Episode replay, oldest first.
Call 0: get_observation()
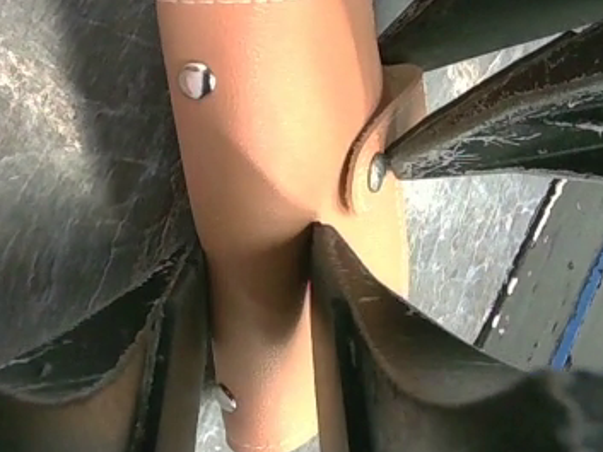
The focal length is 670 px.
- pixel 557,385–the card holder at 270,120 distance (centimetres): 9.3
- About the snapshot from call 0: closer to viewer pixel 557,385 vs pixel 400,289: pixel 557,385
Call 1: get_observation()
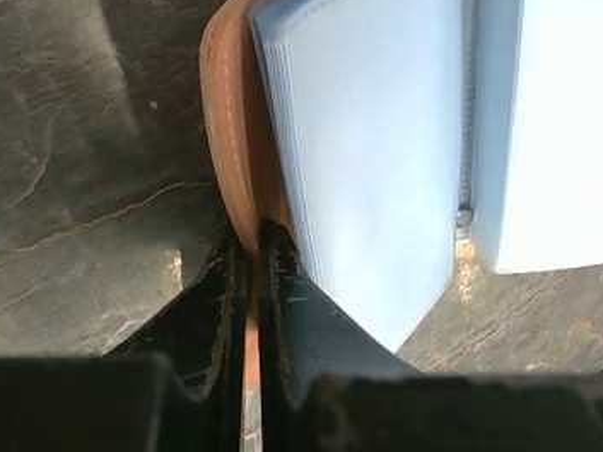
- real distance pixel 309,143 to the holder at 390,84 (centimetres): 2.5
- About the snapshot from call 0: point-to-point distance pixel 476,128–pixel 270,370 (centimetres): 6.9
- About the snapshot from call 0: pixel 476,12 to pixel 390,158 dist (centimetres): 4.1
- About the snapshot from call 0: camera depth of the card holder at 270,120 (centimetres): 12.2
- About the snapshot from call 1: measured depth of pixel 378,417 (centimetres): 3.3
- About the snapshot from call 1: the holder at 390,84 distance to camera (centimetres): 12.9
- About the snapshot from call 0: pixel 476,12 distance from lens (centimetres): 15.9
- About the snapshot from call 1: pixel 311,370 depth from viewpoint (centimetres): 7.6
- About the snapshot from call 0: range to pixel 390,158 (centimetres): 16.4
